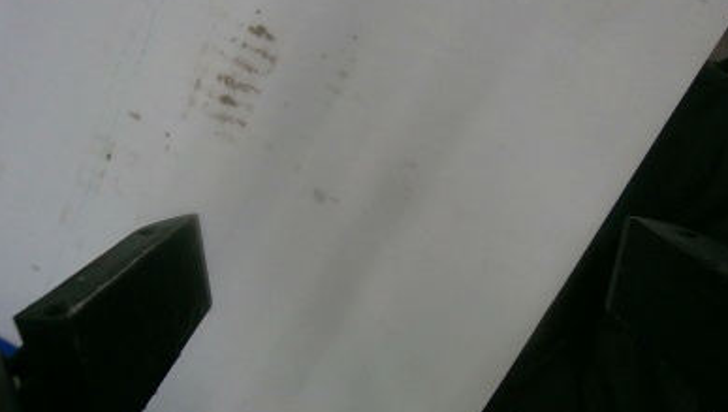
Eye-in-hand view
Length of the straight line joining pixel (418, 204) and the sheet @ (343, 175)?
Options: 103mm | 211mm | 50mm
50mm
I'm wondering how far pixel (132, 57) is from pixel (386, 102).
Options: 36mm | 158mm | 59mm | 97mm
158mm
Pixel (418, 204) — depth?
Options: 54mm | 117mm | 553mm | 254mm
254mm
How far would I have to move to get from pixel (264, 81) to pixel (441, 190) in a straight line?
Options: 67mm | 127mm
127mm
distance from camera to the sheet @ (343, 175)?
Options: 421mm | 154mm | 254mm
254mm
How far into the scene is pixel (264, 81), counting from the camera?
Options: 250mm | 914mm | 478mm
250mm
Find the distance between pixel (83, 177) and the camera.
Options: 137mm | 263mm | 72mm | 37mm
263mm
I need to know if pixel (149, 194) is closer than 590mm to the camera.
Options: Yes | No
Yes
